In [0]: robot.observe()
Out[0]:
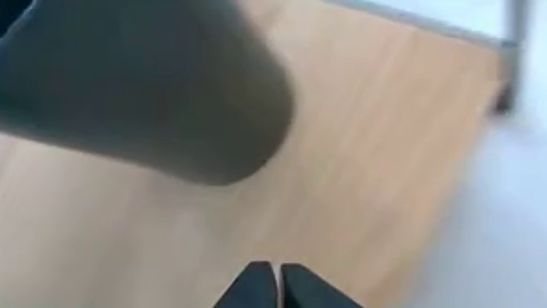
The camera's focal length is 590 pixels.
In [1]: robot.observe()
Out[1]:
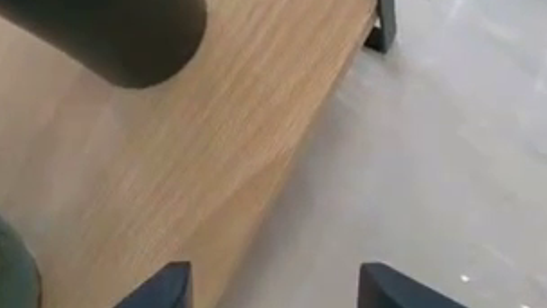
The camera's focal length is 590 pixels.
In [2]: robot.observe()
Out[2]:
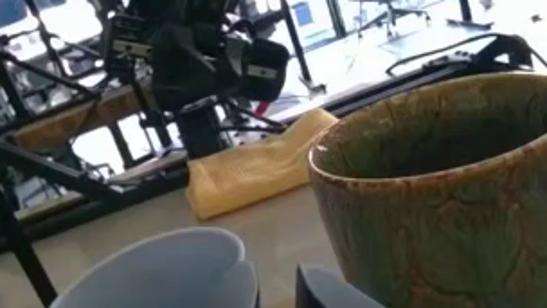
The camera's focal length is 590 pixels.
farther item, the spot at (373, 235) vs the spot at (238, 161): the spot at (238, 161)
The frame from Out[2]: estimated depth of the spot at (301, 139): 0.68 metres
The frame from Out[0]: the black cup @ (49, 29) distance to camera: 0.10 metres
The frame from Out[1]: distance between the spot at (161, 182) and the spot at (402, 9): 0.14 metres
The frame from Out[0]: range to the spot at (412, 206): 0.19 metres
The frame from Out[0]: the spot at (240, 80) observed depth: 0.17 metres
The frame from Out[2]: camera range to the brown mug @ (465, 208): 0.18 metres
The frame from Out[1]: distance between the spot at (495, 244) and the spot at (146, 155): 0.15 metres
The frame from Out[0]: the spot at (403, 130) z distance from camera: 0.20 metres
